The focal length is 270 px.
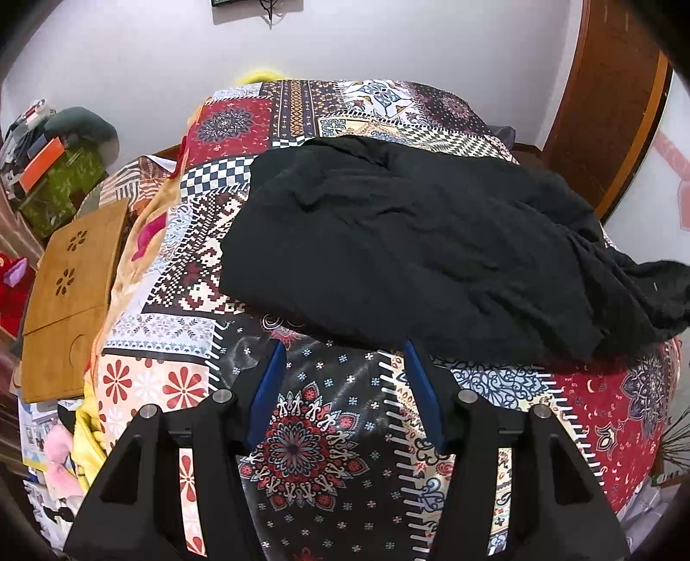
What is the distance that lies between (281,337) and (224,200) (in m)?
0.25

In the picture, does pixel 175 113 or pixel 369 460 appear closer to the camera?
pixel 369 460

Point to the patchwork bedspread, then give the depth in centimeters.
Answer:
[311,436], 16.6 centimeters

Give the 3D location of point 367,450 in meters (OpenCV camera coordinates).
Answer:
(0.015, 0.120, 0.157)

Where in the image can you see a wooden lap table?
(69, 297)

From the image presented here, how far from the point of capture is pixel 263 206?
0.22 m

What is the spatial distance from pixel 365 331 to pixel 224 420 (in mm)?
145

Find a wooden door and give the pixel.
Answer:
(612, 95)

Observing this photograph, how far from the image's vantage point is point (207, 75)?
87.2 centimetres

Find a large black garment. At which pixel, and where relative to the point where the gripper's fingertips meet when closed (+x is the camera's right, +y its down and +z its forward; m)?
(413, 241), offset (0.057, -0.065, 0.085)

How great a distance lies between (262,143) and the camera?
1.317 ft

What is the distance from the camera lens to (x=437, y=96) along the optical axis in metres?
0.59

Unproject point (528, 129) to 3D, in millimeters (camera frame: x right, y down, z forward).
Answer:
(1471, -1198, 1496)

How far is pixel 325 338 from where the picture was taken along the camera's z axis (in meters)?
0.21

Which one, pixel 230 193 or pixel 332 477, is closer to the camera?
pixel 332 477

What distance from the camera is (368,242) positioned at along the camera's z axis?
0.706 feet

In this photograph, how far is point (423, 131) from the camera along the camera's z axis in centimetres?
51.1

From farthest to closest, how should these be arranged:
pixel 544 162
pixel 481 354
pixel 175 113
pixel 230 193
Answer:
pixel 544 162 → pixel 175 113 → pixel 230 193 → pixel 481 354

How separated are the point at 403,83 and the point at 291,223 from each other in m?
0.64

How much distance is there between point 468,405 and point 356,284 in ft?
0.47

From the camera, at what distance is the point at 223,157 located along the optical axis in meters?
0.38
